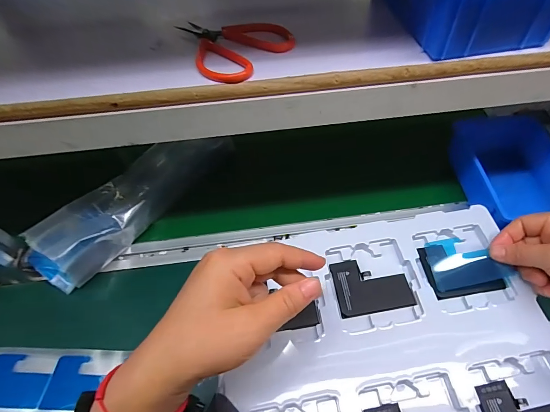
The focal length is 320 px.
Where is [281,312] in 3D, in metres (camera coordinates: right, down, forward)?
(0.005, 0.069, 0.205)

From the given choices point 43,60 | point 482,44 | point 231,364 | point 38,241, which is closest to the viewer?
point 231,364

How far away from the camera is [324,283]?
1.075 ft

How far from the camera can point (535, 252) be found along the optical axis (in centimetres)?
26.7

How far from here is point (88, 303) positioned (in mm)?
464

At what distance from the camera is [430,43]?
29.0 centimetres

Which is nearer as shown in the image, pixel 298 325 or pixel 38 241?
pixel 298 325

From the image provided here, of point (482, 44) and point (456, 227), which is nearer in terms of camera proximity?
point (482, 44)

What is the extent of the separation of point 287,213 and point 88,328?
1.267ft

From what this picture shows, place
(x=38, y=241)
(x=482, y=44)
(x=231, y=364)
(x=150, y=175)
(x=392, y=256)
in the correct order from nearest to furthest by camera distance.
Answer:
(x=231, y=364) → (x=482, y=44) → (x=392, y=256) → (x=38, y=241) → (x=150, y=175)

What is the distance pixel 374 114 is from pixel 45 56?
552 mm

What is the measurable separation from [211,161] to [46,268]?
269 millimetres

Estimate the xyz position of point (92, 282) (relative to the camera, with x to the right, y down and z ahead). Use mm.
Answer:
(-244, 105, 461)

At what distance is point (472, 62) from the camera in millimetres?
289

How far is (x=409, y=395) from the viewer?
264 millimetres

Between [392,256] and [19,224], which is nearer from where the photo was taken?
[392,256]

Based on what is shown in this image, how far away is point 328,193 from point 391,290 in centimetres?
39.8

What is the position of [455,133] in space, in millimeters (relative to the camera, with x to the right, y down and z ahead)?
(288, -114, 485)

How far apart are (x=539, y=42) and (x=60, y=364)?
604 mm

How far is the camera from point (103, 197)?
490 millimetres

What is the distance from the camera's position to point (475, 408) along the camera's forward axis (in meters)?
0.243

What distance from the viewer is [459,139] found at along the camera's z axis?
1.557 ft

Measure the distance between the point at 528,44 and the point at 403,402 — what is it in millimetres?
351
